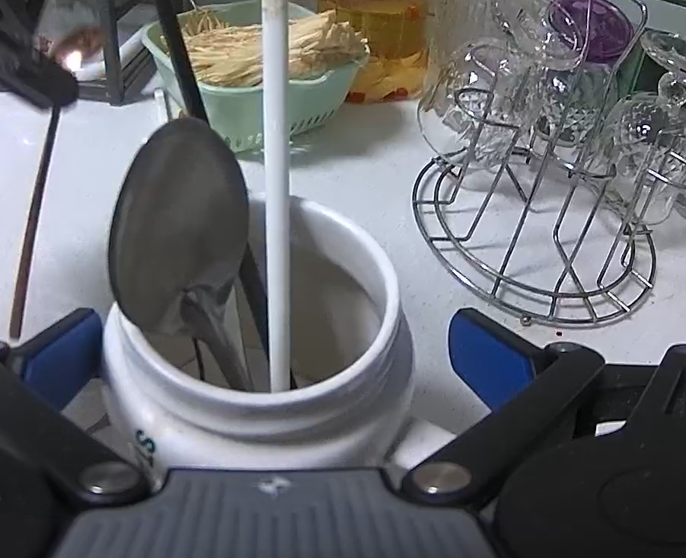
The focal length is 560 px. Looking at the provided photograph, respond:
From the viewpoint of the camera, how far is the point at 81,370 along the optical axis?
0.109 metres

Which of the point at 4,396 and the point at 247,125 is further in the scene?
the point at 247,125

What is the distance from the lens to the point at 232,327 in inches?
5.49

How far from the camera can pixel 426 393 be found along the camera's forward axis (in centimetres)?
26.4

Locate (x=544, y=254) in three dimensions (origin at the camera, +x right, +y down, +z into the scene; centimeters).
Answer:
(12.6, -1.1, 33.6)

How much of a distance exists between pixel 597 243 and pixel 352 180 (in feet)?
0.559

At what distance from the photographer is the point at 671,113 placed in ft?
0.949

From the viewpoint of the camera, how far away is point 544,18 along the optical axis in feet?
0.945

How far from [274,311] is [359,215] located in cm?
20.6

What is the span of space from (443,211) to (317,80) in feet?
0.378

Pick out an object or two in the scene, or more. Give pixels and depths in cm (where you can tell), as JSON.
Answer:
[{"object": "white jar", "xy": [261, 402], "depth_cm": 11.1}, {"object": "spoon handle", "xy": [36, 204]}, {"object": "large steel spoon", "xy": [181, 227], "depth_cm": 10.4}, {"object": "wire glass rack", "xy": [535, 197]}, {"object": "white chopstick", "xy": [274, 52]}]

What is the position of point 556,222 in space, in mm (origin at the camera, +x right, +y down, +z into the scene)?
(139, -32, 346)

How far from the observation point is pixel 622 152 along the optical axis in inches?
12.46

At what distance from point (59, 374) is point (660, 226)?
0.400m

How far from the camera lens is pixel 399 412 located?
133mm

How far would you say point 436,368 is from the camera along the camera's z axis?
27.5 cm

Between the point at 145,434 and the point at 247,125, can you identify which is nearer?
the point at 145,434

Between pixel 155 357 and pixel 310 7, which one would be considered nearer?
pixel 155 357
